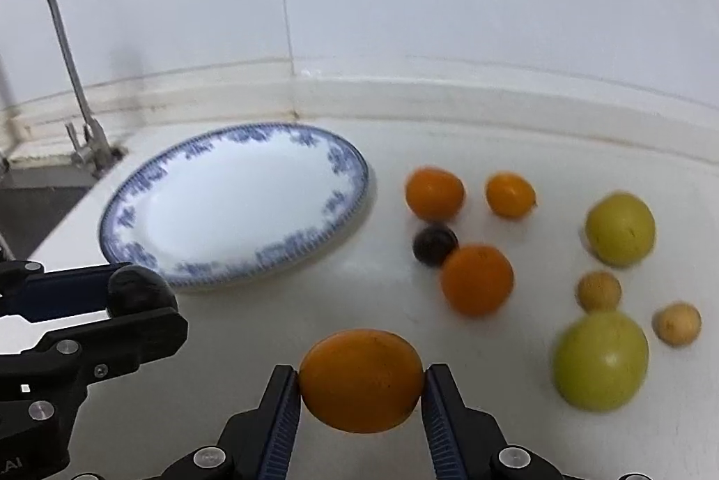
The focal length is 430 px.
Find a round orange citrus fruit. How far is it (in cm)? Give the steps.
Pixel: (359, 377)
Opposite edges: (299, 381), (423, 381)
Span in pixels = 423 − 299 = 124 px
Physical span ≈ 3.2 cm
Depth = focal length × physical span / span in pixels = 430 × 3.2 / 124 = 11.1 cm
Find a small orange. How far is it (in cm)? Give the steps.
Pixel: (476, 276)
Opposite edges: (450, 305), (502, 253)
Span in pixels = √((502 − 450)² + (305 − 253)²) = 74 px
Physical span ≈ 3.8 cm
Depth = focal length × physical span / span in pixels = 430 × 3.8 / 74 = 22.1 cm
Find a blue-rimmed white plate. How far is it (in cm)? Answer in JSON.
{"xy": [243, 201], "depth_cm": 31.6}
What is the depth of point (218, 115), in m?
0.446
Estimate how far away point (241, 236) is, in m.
0.284
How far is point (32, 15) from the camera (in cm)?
38.0
